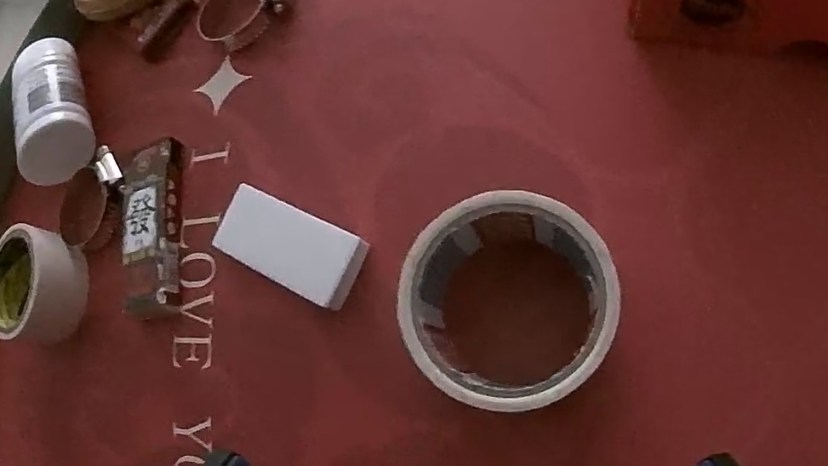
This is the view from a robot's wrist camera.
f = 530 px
### Seen from the camera, does reaching the white block at (x=282, y=242) from its right put the hand between the white bottle at (x=54, y=135) and the white block at (x=282, y=242)?
no

### Taking the top-left corner as the origin, which would have the maximum y pixel coordinate, the white bottle at (x=54, y=135) or the white block at (x=282, y=242)?
the white block

### If the white block at (x=282, y=242) were pushed to the left in the image, would it end up nearer the photo's centre?
no

### Using clock directions with 12 straight ahead, is the white bottle at (x=54, y=135) nearer 9 o'clock or 3 o'clock for someone in front of the camera facing it?
3 o'clock

